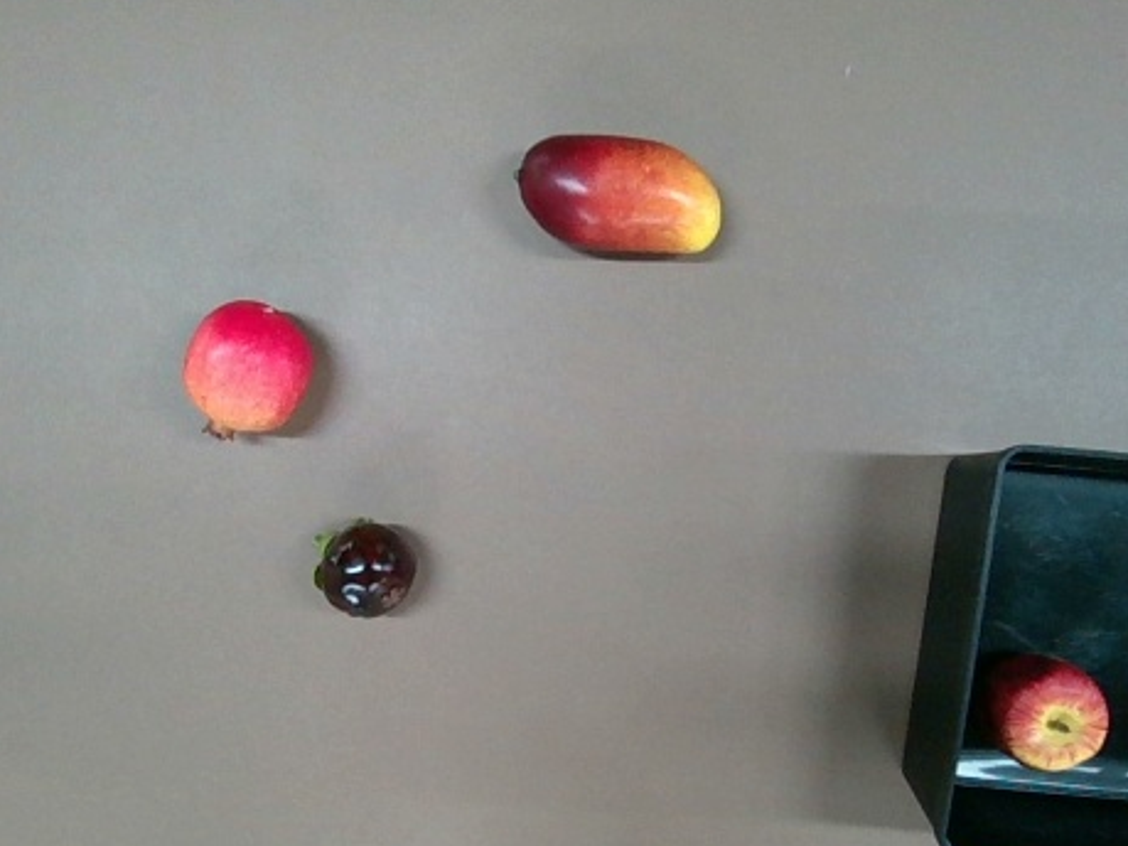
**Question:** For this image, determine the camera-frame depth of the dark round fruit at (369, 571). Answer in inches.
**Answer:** 23.3 inches

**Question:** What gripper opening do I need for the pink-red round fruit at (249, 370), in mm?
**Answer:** 77 millimetres

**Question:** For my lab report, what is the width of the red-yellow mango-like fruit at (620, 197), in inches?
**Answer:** 2.6 inches

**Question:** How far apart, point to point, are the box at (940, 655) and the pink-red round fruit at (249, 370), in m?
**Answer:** 0.452 metres

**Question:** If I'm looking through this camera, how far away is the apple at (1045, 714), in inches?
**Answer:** 22.5 inches

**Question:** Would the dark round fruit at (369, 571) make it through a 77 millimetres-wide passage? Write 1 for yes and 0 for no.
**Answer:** 1

